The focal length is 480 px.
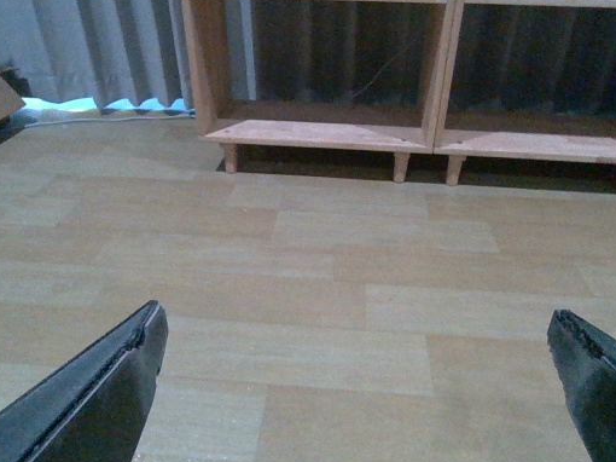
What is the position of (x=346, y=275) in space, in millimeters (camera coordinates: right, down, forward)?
(74, 85, 936)

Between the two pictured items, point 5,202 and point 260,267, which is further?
point 5,202

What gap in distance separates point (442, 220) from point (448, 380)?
467 mm

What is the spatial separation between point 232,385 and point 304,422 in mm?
124

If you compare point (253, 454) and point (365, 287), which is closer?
point (253, 454)

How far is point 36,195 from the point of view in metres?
1.168

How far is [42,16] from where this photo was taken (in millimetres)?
1559

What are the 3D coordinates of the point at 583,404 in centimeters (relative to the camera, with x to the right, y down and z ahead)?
(5.2, 3.3, 9.0)

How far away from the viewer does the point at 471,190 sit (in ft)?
4.104

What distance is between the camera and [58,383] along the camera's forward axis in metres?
0.075

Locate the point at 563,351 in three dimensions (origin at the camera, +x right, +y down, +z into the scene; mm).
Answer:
(52, 24, 97)

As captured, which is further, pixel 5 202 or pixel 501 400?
pixel 5 202

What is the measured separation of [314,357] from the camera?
30.21 inches

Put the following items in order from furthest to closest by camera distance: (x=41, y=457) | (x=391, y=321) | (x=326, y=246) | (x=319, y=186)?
(x=319, y=186) → (x=326, y=246) → (x=391, y=321) → (x=41, y=457)

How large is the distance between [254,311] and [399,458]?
0.344 meters

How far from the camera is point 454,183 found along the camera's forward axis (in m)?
1.279

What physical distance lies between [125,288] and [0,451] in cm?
88.3

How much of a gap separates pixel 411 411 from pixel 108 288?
0.574 m

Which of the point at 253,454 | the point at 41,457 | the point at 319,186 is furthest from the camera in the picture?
the point at 319,186

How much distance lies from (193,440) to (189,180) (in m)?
0.757

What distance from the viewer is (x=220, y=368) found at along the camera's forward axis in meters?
0.746

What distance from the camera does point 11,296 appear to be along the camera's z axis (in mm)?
871

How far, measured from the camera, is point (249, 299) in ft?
2.872
